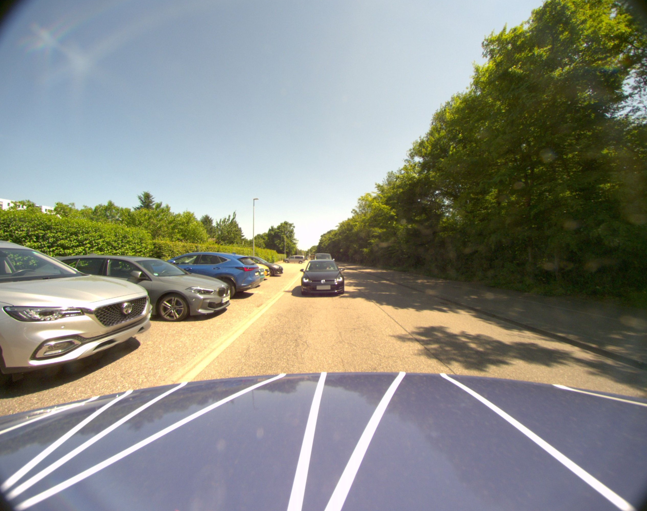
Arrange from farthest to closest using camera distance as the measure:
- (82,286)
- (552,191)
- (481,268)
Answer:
(481,268), (552,191), (82,286)

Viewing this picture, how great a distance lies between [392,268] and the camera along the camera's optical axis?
28.6 meters

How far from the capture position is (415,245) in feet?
68.7

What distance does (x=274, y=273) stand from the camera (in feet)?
56.2

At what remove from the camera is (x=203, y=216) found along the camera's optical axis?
67.5 meters

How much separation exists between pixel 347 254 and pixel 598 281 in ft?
199

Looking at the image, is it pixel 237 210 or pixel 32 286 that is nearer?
pixel 32 286

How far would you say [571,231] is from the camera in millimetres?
8796

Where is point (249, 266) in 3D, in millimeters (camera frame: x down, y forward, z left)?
(434, 8760, 2786)

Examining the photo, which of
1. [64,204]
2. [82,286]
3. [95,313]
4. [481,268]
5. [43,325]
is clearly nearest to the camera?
[43,325]

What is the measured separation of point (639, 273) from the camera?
7674 millimetres

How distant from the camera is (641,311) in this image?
265 inches

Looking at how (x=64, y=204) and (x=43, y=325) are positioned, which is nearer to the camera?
(x=43, y=325)

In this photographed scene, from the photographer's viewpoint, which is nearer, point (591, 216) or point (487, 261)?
point (591, 216)

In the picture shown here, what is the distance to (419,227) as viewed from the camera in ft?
70.6

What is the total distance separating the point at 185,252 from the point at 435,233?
2062 centimetres

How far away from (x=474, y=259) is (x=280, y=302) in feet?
48.9

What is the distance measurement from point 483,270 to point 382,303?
10076 mm

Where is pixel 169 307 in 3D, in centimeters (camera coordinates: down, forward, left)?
(113, 511, 337)

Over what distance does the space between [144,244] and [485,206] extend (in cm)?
1894

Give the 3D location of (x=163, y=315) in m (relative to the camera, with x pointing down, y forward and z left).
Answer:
(1.31, 5.10, 3.49)

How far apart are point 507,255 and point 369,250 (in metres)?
25.2

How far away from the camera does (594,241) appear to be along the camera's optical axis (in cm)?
664
